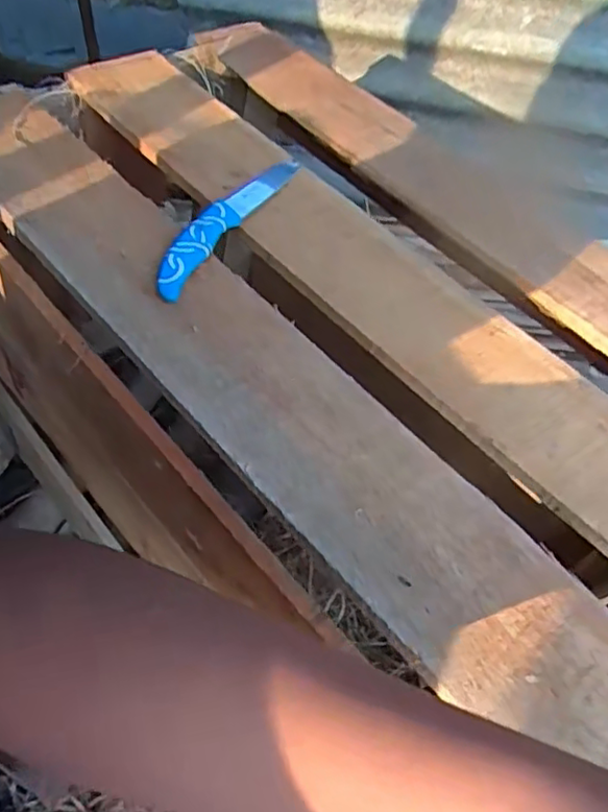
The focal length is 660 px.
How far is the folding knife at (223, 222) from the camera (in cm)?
42.4
